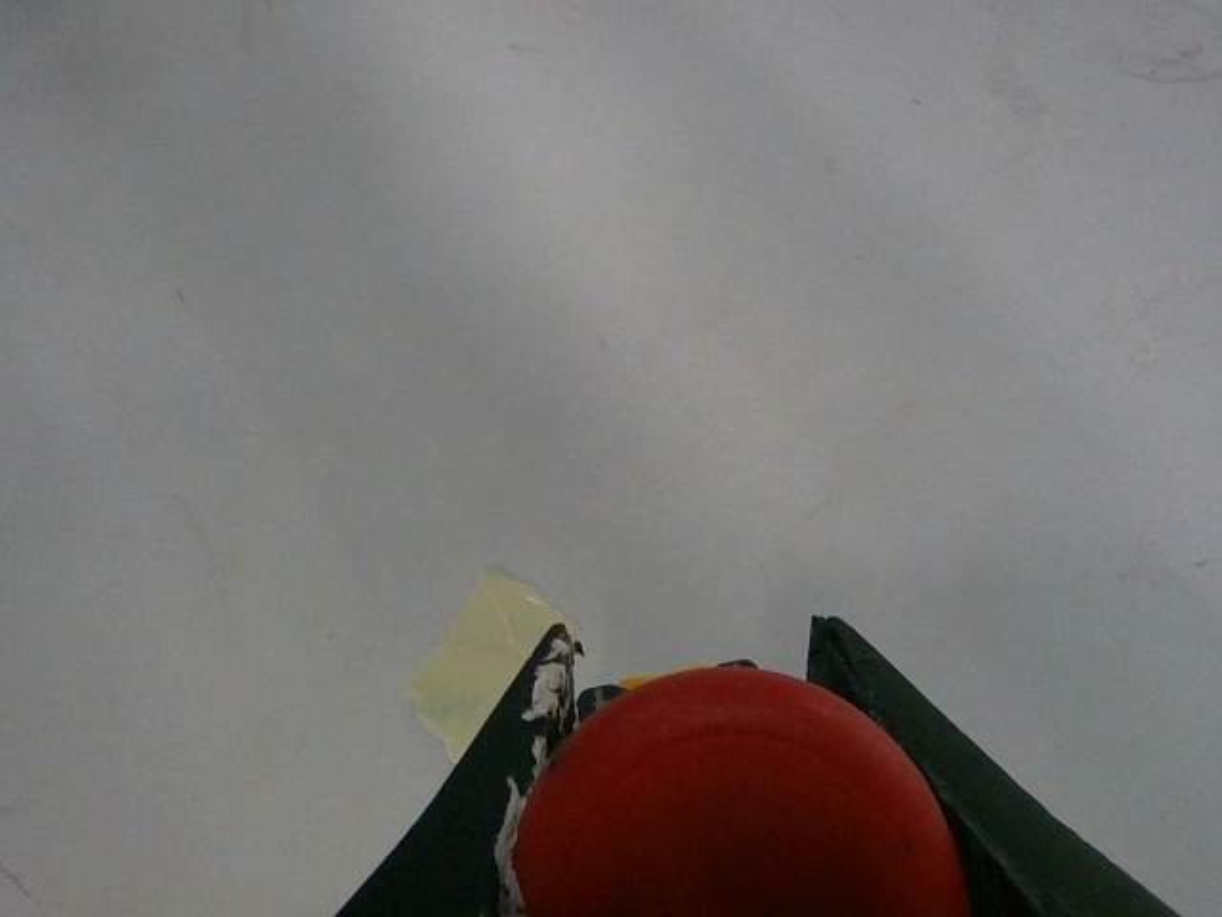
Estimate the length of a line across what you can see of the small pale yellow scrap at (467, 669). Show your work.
Real size ≈ 2.9 cm
Edges: (422, 721), (537, 591)
Size in pixels = sqrt((537 - 422)^2 + (721 - 591)^2) = 174 px
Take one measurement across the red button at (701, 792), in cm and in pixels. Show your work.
Real size ≈ 3.4 cm
Edges: (533, 792), (930, 792)
Size in pixels = 930 - 533 = 397 px
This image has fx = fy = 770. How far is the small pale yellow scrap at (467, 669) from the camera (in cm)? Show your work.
Distance = focal length * real size / size in pixels = 770 * 2.9 / 174 = 12.8 cm
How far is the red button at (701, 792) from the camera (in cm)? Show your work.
Distance = focal length * real size / size in pixels = 770 * 3.4 / 397 = 6.6 cm
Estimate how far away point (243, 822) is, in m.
0.128
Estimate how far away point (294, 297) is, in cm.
16.1
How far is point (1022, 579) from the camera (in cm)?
13.3
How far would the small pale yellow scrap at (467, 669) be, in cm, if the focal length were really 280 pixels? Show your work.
Distance = focal length * real size / size in pixels = 280 * 2.9 / 174 = 4.7 cm
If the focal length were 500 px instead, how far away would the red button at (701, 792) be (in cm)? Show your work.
Distance = focal length * real size / size in pixels = 500 * 3.4 / 397 = 4.3 cm
